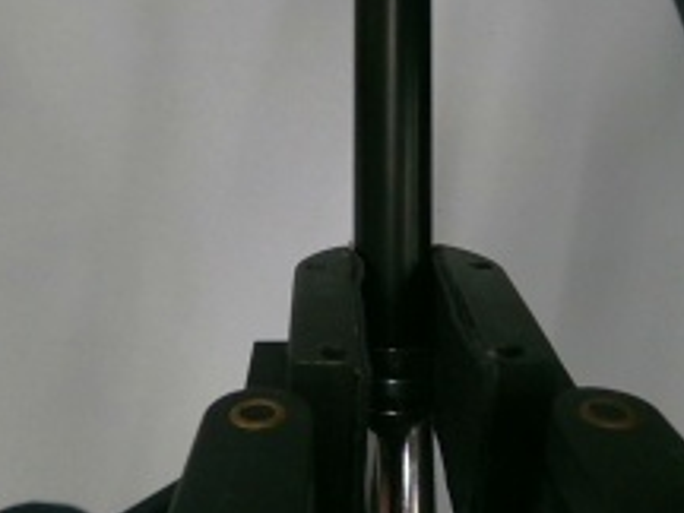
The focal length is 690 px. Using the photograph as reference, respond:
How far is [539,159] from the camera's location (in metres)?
0.211

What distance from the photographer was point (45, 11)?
0.699 ft

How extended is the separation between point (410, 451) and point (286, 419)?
0.028 m

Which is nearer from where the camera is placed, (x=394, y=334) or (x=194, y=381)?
(x=394, y=334)

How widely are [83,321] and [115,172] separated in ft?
0.147

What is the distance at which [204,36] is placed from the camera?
21.4 cm

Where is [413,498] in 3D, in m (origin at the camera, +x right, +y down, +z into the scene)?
(0.009, 0.031, 0.088)

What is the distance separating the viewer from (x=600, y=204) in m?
0.209

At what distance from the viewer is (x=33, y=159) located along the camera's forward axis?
202mm

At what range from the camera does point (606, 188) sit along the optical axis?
210 mm

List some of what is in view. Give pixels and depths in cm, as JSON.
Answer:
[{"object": "thin black rod", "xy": [391, 93], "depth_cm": 8.6}]

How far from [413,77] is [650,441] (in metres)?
0.050

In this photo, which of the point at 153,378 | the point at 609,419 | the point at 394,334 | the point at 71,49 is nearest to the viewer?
the point at 609,419

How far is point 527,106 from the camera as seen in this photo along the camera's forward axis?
0.215m

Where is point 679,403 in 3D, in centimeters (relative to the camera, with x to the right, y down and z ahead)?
(9.6, 4.2, 19.7)

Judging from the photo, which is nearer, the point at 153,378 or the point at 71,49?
the point at 153,378

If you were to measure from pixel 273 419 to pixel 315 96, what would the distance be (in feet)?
0.520

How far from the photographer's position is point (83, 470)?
184 millimetres
